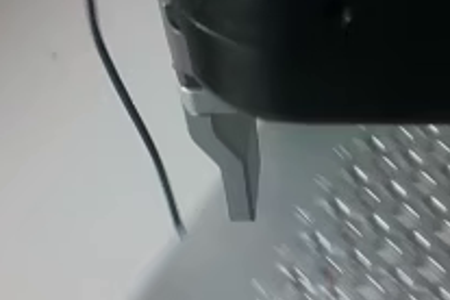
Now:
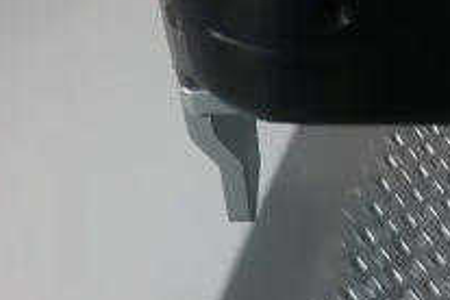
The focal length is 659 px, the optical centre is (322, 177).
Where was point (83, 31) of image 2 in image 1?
out of view
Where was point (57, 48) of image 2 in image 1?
out of view
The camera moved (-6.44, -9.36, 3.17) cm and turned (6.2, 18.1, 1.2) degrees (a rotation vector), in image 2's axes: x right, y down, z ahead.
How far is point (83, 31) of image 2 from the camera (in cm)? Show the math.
In image 1: out of view, so can't triangulate
Depth ~ 47.2 cm
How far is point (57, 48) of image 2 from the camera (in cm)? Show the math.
In image 1: out of view, so can't triangulate
Depth ~ 45.1 cm
